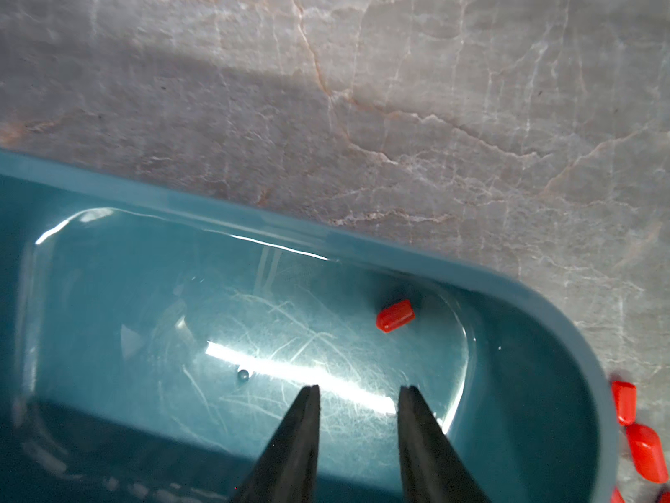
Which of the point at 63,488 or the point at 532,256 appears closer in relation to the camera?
the point at 532,256

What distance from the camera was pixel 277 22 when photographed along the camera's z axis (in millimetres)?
125

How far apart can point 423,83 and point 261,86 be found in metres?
0.07

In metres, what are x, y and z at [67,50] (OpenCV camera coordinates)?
(-0.121, -0.085, 0.136)

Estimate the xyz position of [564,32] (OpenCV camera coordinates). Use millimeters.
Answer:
(101, -90, 114)

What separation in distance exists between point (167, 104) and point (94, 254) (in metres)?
0.07

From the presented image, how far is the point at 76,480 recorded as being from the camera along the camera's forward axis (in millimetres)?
153

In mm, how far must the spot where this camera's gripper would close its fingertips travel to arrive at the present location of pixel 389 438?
64

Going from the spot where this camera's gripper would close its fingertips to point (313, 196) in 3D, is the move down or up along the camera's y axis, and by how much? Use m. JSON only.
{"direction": "up", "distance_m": 0.073}

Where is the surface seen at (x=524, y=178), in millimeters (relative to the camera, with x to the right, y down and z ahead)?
(88, -31, 123)

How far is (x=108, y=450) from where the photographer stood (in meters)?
0.16

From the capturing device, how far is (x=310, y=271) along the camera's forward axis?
0.444ft

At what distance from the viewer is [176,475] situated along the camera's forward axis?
0.15 metres

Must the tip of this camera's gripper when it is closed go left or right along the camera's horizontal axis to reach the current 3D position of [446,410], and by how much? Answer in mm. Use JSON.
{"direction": "right", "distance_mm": 48}

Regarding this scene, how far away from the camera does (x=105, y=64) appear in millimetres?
135

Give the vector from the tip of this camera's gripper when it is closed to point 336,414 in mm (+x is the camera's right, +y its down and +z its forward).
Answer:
(-6, 27, 47)

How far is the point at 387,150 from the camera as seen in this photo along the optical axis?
128 millimetres

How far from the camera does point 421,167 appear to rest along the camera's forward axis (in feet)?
0.42

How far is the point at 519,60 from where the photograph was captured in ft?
0.39

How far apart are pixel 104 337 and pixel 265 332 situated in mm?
81

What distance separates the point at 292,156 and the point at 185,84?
57 mm

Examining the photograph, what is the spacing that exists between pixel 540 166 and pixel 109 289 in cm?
21.2

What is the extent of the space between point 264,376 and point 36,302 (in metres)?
0.12

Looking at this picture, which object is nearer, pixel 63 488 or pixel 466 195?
pixel 466 195
